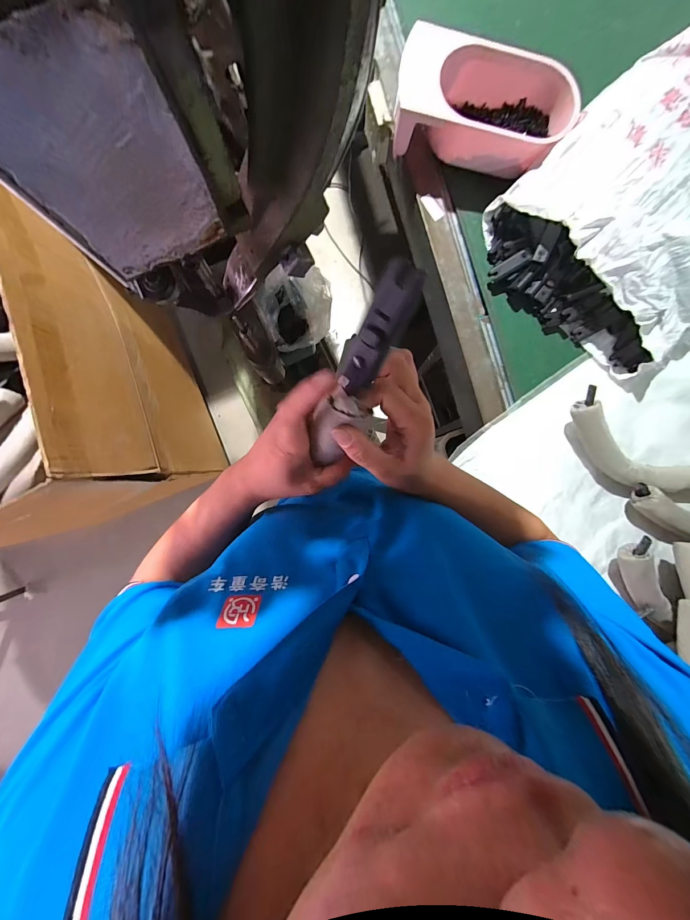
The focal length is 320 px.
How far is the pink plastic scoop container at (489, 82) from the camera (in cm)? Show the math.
Edge pixels: (397, 81), (578, 119)
True size ≈ 32.5 cm
Size in the image = √((578 - 397)² + (119 - 81)²) = 185 px
Depth = focal length · true size / size in the image = 320 · 32.5 / 185 = 56.2 cm
